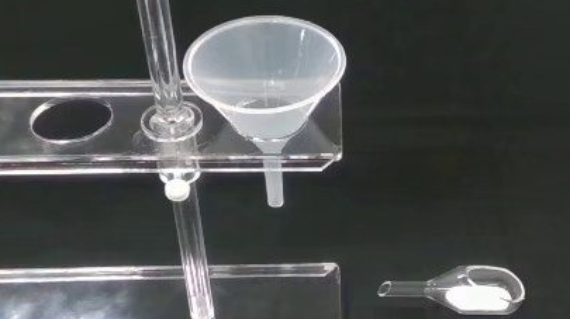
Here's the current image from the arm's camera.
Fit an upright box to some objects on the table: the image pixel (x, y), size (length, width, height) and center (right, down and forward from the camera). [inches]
clear glass scoop: [466, 290]; [4.1, 1.1, 0.7]; [4.8, 3.8, 24.6] in

